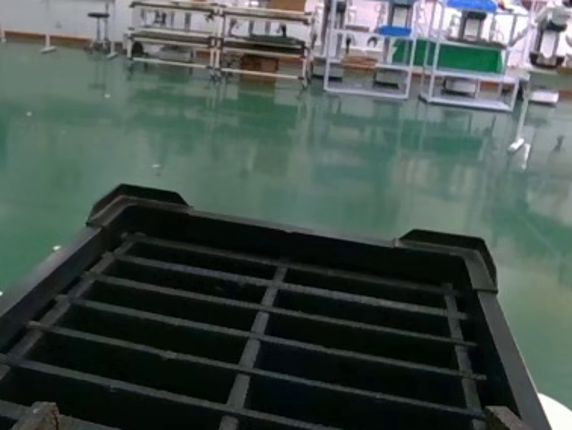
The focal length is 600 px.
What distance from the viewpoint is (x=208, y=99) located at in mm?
4978

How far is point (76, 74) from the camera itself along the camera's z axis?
17.648ft

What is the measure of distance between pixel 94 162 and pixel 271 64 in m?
2.96

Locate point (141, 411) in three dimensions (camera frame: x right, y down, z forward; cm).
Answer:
(-8.4, 11.3, 34.6)

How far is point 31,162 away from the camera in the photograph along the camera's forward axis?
3193 mm

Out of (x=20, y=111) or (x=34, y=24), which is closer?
(x=20, y=111)

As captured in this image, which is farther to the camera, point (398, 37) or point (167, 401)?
point (398, 37)

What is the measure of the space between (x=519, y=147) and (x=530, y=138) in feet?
1.07

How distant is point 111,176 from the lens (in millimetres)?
3142

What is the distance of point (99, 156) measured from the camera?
134.46 inches

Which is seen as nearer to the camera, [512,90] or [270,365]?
[270,365]

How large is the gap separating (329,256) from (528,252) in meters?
2.57

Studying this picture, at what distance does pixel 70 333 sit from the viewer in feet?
1.27

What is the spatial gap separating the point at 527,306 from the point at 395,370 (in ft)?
7.15

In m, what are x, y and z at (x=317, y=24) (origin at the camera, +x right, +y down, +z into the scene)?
(0.300, -1.842, 5.671)

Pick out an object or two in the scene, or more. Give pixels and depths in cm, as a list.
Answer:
- container [279,299]: 48.2 cm

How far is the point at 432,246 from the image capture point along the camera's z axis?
1.736 feet

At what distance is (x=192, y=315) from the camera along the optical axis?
45.2 centimetres
